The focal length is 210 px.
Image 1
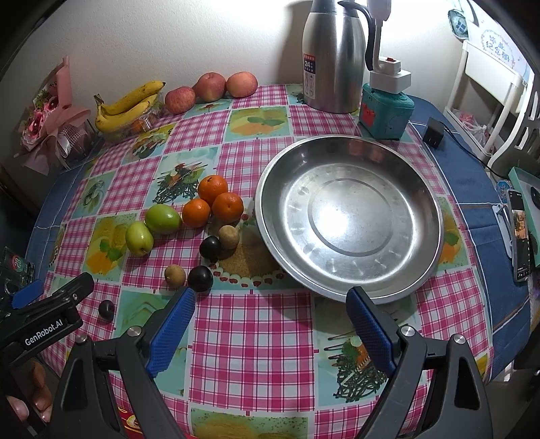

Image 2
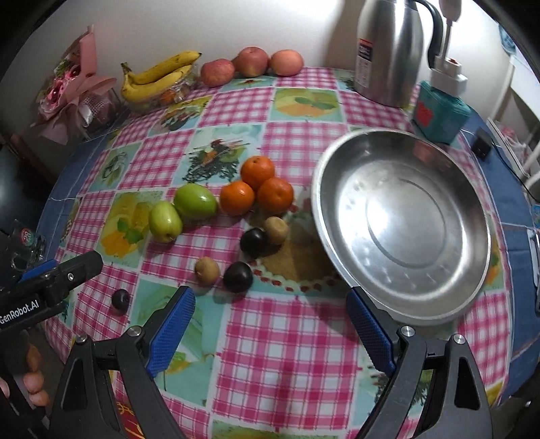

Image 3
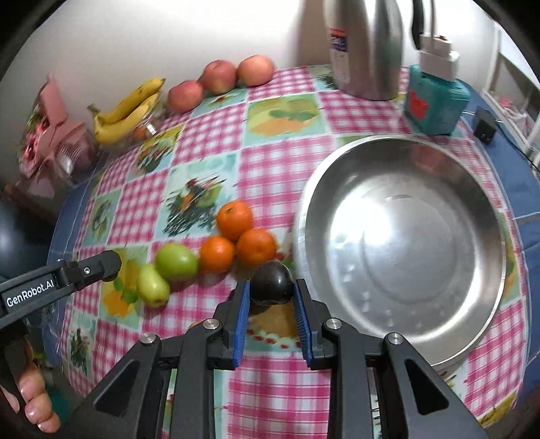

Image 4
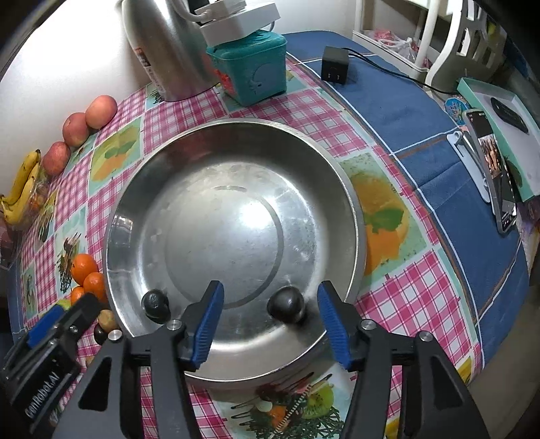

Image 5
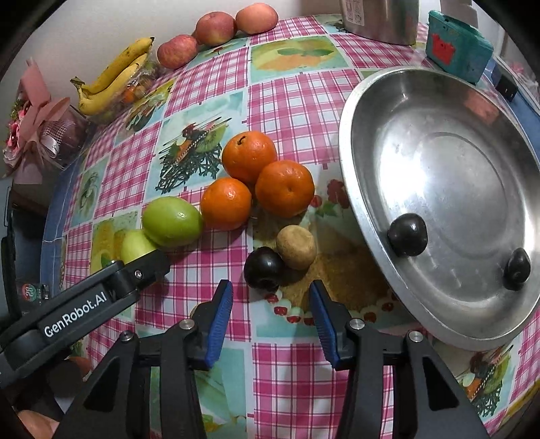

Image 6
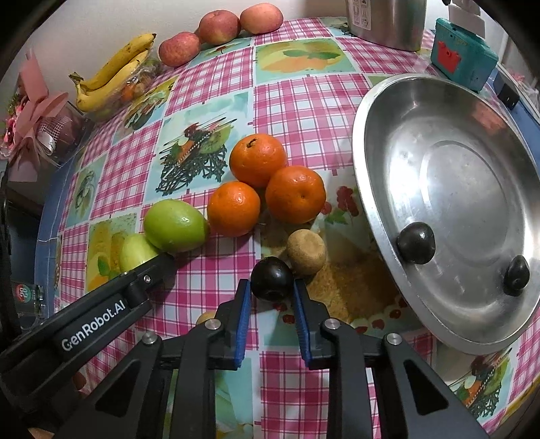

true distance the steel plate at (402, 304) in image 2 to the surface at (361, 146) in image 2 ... 0.187 metres
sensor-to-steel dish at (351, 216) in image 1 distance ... 0.244 metres
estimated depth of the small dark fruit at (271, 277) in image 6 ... 0.115 metres
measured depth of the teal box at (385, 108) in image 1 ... 0.248 metres
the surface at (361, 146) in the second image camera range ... 0.224 metres
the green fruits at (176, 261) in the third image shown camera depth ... 0.192 metres
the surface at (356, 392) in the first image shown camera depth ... 0.142 metres
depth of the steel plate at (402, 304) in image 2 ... 0.156 metres
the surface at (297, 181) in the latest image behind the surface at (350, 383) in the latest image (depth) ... 0.071 metres
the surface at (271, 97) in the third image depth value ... 0.306 metres
